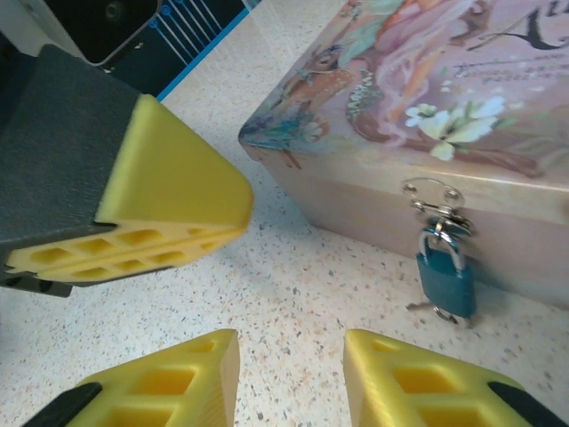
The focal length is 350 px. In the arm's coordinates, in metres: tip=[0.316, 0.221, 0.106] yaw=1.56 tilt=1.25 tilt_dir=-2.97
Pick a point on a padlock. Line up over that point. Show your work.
Padlock: at (445, 273)
Going straight down, the gripper lands at: (394, 422)
Gap right in the picture ≈ 0.042 m
Gap up in the picture ≈ 0.042 m
Picture right, in the arm's axes = (cos(yaw), sin(yaw)) = (cos(1.56), sin(1.56)) = (0.011, 1.000)
Picture up, in the arm's axes = (-sin(yaw), cos(yaw)) = (-1.000, 0.011)
Move = gap right × picture right + gap up × picture up = 0.042 × (0.011, 1.000) + 0.042 × (-1.000, 0.011) = (-0.042, 0.042) m
Goal = tip + move = (0.316, 0.221) + (-0.042, 0.042) = (0.274, 0.263) m
Length of the move = √((-0.042)² + 0.042²) = 0.059 m
Already lined up (within 0.02 m)? 0.059 ≥ 0.02, so no
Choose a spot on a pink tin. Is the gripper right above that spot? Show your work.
Pink tin: at (437, 93)
Going straight down, the gripper lands at: (394, 422)
Gap right in the picture ≈ 0.063 m
Gap up in the picture ≈ 0.095 m
Picture right, in the arm's axes = (cos(yaw), sin(yaw)) = (cos(1.56), sin(1.56)) = (0.011, 1.000)
Picture up, in the arm's axes = (-sin(yaw), cos(yaw)) = (-1.000, 0.011)
Move = gap right × picture right + gap up × picture up = 0.063 × (0.011, 1.000) + 0.095 × (-1.000, 0.011) = (-0.094, 0.064) m
Goal = tip + move = (0.316, 0.221) + (-0.094, 0.064) = (0.222, 0.285) m
Length of the move = √((-0.094)² + 0.064²) = 0.114 m
Lined up (within 0.02 m)? 0.114 ≥ 0.02, so no
